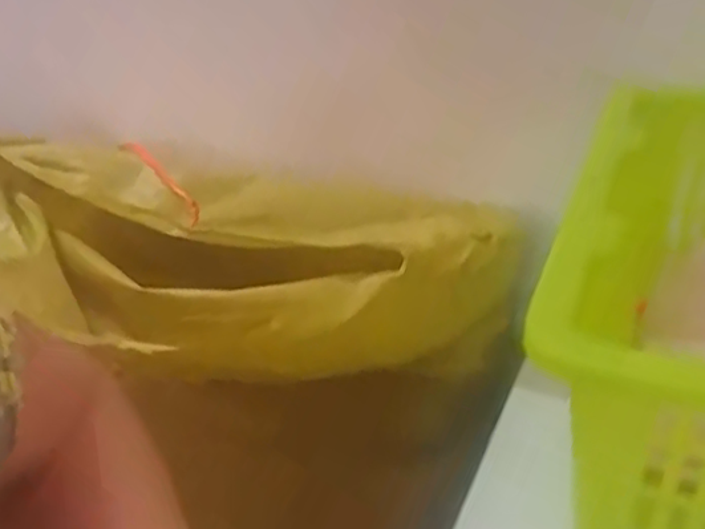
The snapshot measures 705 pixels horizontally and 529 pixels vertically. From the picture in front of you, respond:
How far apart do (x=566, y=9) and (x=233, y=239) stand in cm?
28.6

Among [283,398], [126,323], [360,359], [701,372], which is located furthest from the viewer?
[283,398]

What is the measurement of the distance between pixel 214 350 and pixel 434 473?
207 millimetres

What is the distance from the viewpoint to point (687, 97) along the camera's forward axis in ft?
1.67

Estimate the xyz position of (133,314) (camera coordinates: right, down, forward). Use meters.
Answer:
(-0.166, 0.038, 0.586)

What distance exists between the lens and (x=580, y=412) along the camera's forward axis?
1.065 ft

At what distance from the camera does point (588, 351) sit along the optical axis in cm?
30.4

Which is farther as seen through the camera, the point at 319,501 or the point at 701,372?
the point at 319,501

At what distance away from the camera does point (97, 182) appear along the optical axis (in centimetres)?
64.0

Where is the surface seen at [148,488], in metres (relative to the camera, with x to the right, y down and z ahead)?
(-0.088, 0.096, 0.331)

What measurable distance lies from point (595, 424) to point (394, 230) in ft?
0.89

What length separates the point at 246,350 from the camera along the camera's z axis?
0.52 meters

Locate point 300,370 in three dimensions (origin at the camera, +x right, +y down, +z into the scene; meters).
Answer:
(-0.034, 0.070, 0.516)

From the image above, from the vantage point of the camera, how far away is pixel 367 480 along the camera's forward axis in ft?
2.06

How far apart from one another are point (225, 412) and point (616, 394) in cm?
42.5

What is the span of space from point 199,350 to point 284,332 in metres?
0.06

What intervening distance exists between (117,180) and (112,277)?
0.09 meters

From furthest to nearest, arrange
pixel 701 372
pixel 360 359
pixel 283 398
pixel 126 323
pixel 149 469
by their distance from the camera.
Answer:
pixel 283 398 → pixel 126 323 → pixel 360 359 → pixel 149 469 → pixel 701 372

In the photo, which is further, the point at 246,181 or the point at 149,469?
the point at 246,181

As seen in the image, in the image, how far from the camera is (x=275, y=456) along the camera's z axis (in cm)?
64.8

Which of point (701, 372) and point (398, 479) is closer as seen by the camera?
point (701, 372)

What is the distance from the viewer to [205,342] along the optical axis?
52.8 centimetres

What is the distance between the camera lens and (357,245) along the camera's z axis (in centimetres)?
56.3
